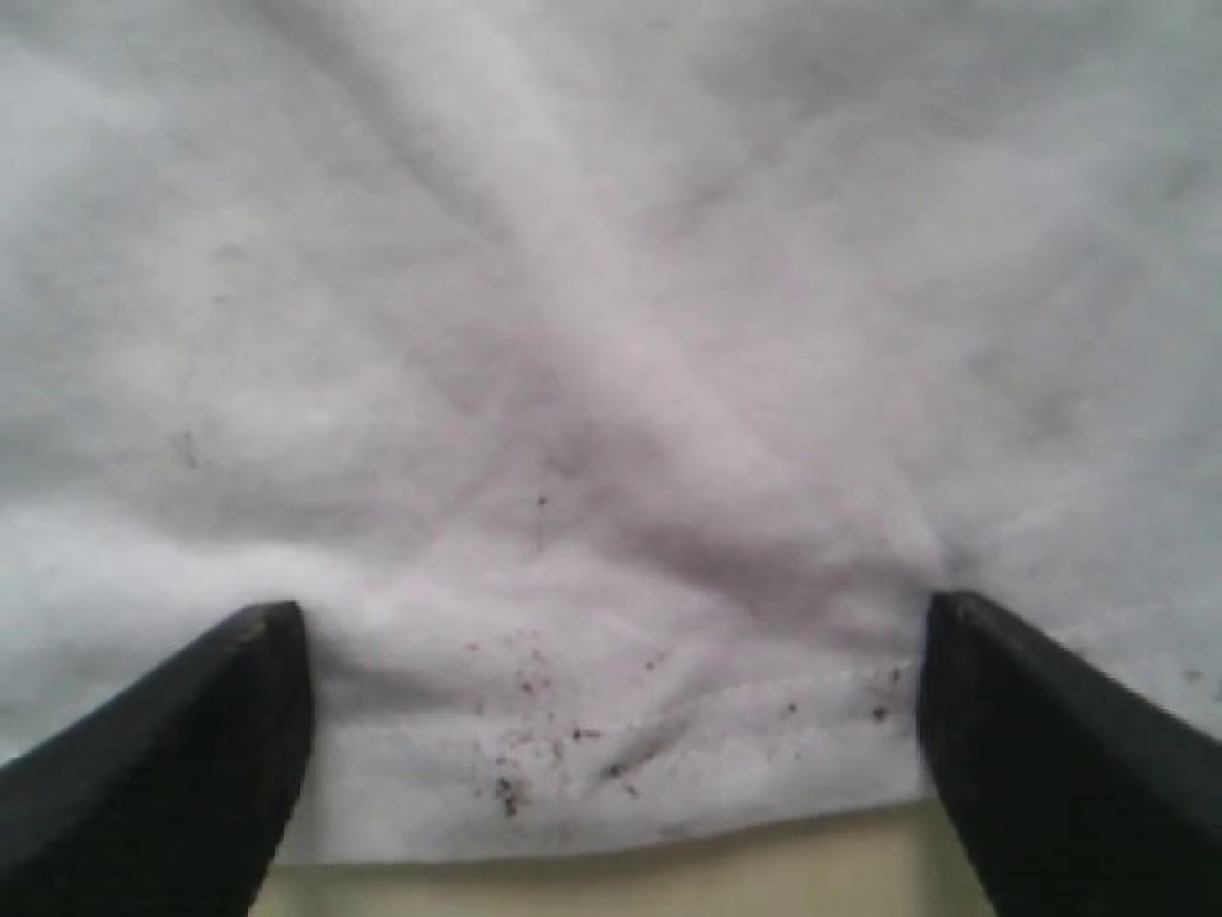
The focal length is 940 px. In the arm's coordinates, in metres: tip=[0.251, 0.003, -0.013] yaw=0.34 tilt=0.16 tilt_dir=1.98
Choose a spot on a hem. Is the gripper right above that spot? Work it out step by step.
Hem: at (631, 767)
Spot straight below the gripper: (620, 665)
Gap right in the picture ≈ 0.002 m
Gap up in the picture ≈ -0.013 m
Picture right, in the arm's axes = (cos(yaw), sin(yaw)) = (cos(0.34), sin(0.34)) = (0.943, 0.333)
Picture up, in the arm's axes = (-sin(yaw), cos(yaw)) = (-0.333, 0.943)
Move = gap right · picture right + gap up · picture up = 0.002 · (0.943, 0.333) + (-0.013) · (-0.333, 0.943) = (0.006, -0.012) m
Target = tip + move = (0.251, 0.003) + (0.006, -0.012) = (0.257, -0.009) m
Length of the move = √(0.006² + (-0.012)²) = 0.013 m
Lined up (within 0.02 m)? 0.013 < 0.02, so yes
